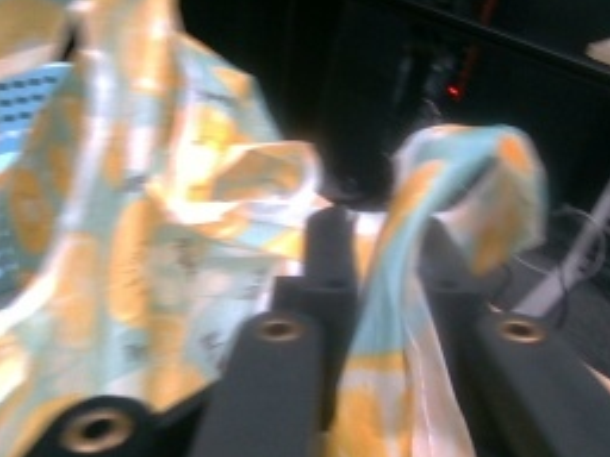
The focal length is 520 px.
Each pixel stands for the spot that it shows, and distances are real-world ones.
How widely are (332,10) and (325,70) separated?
0.513 feet

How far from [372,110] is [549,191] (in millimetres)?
644

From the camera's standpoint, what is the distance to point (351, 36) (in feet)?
4.56

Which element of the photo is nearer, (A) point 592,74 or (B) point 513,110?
(A) point 592,74

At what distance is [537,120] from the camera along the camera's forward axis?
5.498 feet

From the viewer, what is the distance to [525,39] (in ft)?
3.20

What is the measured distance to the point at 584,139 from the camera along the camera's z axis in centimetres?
151.7

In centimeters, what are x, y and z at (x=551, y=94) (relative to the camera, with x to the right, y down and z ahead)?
(78.3, -42.7, 160.6)

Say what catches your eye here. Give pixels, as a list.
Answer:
- cloth (120, 189)

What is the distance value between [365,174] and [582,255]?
2.405ft

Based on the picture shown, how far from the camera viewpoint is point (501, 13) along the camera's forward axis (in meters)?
1.80

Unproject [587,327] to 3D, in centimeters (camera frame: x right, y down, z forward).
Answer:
(81.7, 28.6, 145.1)

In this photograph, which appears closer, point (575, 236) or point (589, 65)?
point (589, 65)

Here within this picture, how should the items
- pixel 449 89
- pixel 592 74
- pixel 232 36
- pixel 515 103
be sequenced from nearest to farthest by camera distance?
pixel 592 74 → pixel 232 36 → pixel 515 103 → pixel 449 89

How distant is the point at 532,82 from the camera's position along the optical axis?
65.58 inches

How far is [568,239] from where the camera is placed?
5.373ft

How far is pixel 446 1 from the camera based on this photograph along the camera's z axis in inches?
71.62

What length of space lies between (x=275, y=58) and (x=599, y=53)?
2.776 feet
